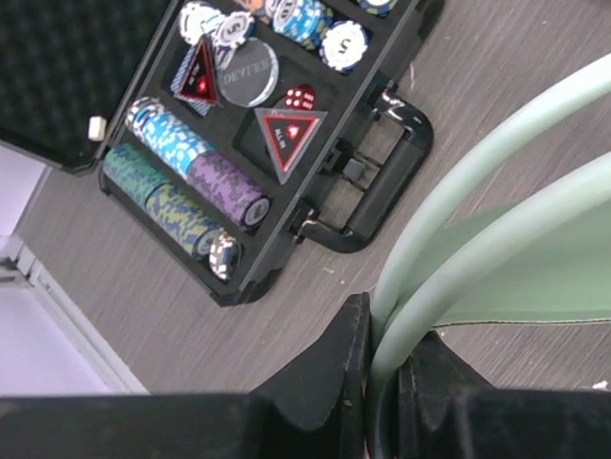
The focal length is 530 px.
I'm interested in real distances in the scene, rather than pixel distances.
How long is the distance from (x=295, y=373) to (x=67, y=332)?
711mm

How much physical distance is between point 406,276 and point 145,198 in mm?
440

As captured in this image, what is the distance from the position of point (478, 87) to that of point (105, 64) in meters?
0.353

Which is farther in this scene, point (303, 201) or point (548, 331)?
point (303, 201)

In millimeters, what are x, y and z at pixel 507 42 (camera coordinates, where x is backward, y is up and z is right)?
(-408, 150, 161)

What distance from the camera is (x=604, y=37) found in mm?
370

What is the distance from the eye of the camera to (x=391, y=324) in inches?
3.92

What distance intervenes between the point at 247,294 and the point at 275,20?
23.6 cm

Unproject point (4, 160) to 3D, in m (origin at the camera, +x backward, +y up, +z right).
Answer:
(-0.678, 0.079, -0.345)

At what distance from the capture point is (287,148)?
456mm

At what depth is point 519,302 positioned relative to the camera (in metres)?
0.098

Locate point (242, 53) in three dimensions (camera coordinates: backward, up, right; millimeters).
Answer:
(-470, 150, -51)

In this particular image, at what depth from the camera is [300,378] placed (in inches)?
3.28

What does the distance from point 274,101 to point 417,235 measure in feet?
1.265

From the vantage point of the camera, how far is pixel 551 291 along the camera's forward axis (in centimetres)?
9.6

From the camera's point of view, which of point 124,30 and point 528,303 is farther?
point 124,30

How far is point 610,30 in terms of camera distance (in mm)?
368

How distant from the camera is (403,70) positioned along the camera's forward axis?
0.442 metres

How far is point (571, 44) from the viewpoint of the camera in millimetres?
382

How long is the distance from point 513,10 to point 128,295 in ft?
1.592

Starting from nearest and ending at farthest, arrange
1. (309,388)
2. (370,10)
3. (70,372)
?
(309,388)
(370,10)
(70,372)

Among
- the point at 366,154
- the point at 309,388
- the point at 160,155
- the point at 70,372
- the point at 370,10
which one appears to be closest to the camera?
the point at 309,388

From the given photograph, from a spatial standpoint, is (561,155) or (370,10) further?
(370,10)
